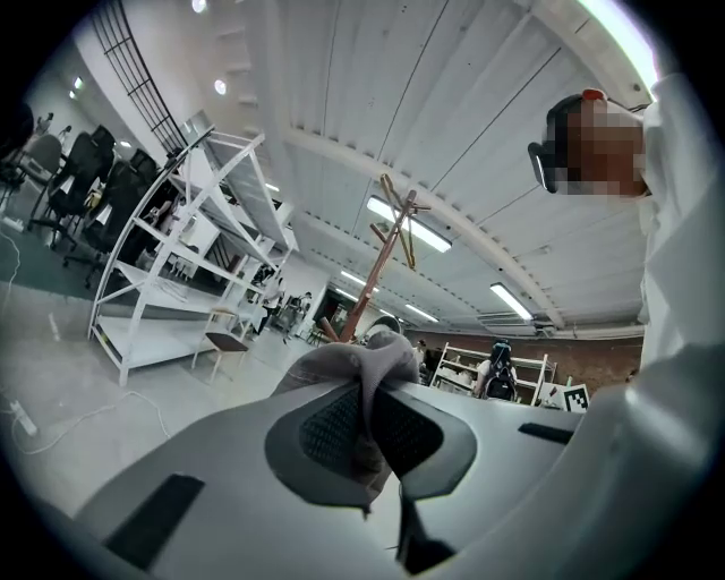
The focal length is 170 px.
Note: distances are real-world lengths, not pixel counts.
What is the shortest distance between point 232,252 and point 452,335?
8026 mm

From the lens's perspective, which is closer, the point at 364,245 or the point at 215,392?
the point at 215,392

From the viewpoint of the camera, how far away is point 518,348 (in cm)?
346.5

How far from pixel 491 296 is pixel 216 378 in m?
4.80

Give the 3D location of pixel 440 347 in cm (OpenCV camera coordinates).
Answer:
(270.8, 196.4, 558.1)

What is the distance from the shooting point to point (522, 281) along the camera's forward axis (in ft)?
6.91

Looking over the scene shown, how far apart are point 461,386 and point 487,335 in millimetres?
1877

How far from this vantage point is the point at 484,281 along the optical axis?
2.91 meters

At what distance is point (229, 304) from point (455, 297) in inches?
189.00

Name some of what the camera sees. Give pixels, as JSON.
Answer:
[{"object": "ceiling", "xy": [339, 102]}]

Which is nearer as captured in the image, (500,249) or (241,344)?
(241,344)

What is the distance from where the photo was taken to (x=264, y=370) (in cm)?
222.8

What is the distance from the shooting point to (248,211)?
1.97 m

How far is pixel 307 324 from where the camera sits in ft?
18.63

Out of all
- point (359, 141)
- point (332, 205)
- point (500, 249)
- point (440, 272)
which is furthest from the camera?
point (440, 272)

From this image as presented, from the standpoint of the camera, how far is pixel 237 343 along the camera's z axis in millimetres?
1604

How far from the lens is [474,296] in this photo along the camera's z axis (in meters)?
3.57

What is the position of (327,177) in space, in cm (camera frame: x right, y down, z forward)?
(-55.6, -180.1, 235.7)
